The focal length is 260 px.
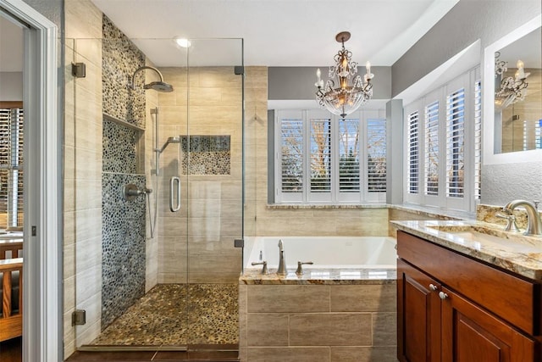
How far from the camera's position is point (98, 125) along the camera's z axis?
2016 mm

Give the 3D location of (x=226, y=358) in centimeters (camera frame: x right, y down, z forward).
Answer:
(-29, 116, 174)

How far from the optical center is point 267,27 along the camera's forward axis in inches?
86.4

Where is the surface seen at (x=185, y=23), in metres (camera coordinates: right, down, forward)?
(-0.70, -1.29, 2.16)

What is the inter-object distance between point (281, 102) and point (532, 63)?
210cm

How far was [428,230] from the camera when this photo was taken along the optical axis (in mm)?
1330

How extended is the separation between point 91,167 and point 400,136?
9.94 feet

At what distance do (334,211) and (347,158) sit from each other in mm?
673

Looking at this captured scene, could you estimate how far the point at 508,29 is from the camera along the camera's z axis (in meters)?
1.47

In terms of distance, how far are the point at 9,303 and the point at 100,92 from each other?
1559 millimetres

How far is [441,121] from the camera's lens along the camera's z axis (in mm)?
2414

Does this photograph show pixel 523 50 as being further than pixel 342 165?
No

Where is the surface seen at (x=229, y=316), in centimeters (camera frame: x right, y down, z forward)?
(-34, 112, 218)

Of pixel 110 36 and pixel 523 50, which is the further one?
pixel 110 36

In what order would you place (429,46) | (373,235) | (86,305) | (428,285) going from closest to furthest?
1. (428,285)
2. (86,305)
3. (429,46)
4. (373,235)

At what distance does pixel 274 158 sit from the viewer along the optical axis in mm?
3197

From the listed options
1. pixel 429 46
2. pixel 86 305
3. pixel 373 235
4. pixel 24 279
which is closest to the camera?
pixel 24 279

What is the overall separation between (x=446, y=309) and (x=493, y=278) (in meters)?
0.31

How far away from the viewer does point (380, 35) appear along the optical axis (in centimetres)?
231

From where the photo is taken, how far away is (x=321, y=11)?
6.52 ft

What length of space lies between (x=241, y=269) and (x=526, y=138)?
6.01ft

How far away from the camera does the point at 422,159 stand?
8.90ft
